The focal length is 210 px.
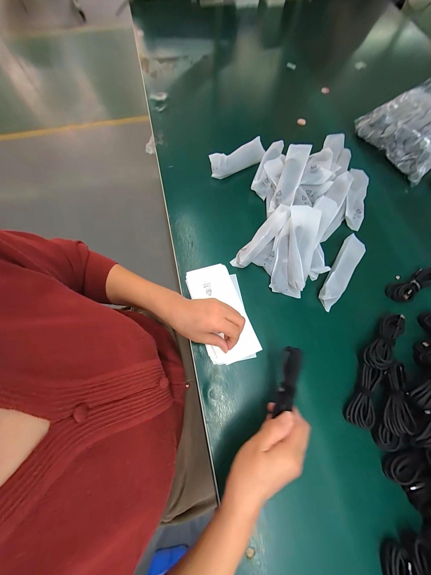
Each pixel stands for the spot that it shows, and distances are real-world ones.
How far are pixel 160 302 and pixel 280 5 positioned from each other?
1264 millimetres

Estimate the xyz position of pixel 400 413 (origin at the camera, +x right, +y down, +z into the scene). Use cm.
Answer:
(27.4, 18.6, 30.5)

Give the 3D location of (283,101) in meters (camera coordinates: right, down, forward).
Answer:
(0.301, -0.822, 0.912)

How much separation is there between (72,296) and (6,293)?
0.06 meters

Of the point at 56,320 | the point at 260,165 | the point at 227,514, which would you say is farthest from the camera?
the point at 260,165

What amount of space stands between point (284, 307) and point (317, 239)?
0.14 metres

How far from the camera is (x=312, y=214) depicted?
0.38m

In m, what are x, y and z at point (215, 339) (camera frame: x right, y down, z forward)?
(0.001, 0.086, 0.340)

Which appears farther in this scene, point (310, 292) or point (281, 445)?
point (310, 292)

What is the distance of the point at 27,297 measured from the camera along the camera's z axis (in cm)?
18.1

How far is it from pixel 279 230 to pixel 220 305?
20.2 centimetres

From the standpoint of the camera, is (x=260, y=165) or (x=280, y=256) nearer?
(x=280, y=256)

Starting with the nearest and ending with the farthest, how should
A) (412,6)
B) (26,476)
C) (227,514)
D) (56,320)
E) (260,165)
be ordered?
(26,476), (56,320), (227,514), (260,165), (412,6)

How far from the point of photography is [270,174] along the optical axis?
0.46 metres

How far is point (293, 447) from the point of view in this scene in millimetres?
239

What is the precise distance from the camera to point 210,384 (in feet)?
1.13

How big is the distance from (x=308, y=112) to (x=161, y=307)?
119.8cm

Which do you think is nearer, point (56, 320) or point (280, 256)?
point (56, 320)

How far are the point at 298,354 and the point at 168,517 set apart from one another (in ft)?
1.24

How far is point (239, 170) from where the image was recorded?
1.664 feet

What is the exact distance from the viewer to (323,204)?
0.40 meters

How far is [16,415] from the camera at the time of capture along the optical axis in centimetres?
14.2

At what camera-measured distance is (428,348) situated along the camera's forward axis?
0.35 meters
